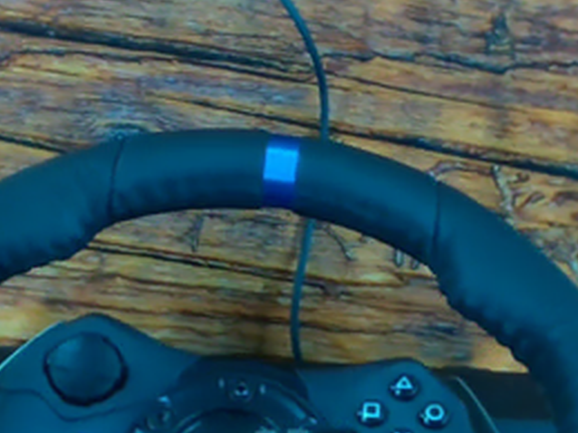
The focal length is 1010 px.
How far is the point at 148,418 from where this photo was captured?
1.095 ft

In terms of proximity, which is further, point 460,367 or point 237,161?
point 460,367

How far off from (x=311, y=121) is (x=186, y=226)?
78 millimetres

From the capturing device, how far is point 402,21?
1.537 feet

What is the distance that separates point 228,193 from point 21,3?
0.503 feet

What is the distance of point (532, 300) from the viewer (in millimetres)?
356

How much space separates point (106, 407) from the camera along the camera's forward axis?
1.110 feet

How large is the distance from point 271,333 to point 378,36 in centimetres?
15.1

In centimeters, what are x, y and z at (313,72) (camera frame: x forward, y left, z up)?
(47.1, -1.2, 6.8)

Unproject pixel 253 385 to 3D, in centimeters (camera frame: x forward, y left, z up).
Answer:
(34.3, 1.2, -5.7)

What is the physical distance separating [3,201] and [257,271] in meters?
0.151

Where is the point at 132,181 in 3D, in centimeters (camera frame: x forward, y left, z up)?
(38.3, 5.9, 1.3)

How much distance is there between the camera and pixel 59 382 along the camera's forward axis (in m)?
0.338

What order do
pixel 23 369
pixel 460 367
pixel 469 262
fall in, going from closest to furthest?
pixel 23 369 → pixel 469 262 → pixel 460 367

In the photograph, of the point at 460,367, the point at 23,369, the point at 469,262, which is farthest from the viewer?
the point at 460,367

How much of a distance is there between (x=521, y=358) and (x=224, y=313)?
171 mm

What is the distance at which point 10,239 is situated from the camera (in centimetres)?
36.4

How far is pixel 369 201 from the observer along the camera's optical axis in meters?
0.384

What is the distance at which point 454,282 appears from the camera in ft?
1.213

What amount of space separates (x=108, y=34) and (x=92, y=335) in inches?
6.85

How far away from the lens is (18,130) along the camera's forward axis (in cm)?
47.4

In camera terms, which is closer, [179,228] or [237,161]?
[237,161]

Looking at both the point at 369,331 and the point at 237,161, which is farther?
the point at 369,331
